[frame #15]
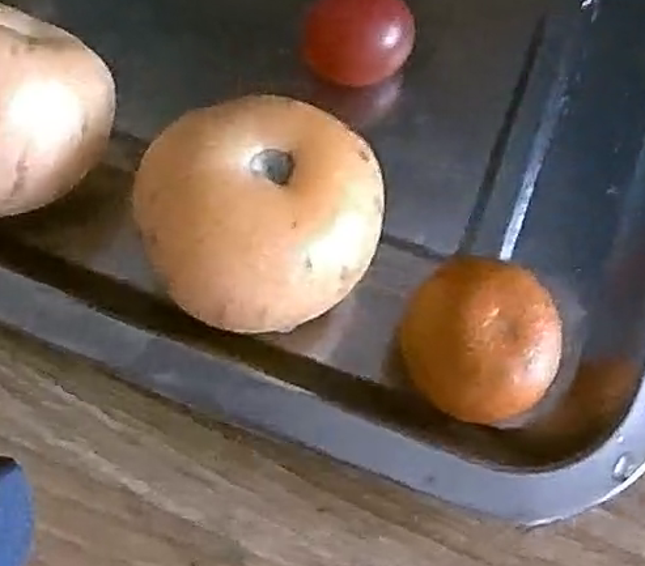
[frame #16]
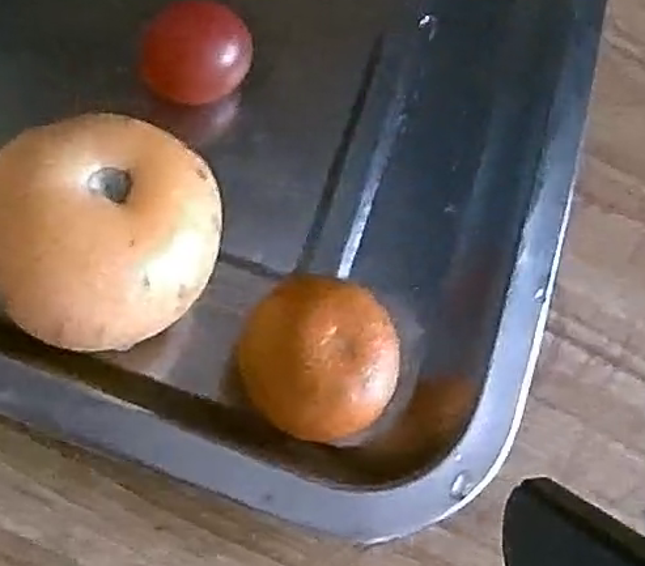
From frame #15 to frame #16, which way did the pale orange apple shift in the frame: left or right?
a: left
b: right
a: left
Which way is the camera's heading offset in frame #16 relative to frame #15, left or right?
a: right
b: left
a: right
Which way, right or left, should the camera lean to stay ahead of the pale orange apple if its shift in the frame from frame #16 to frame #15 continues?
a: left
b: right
b: right
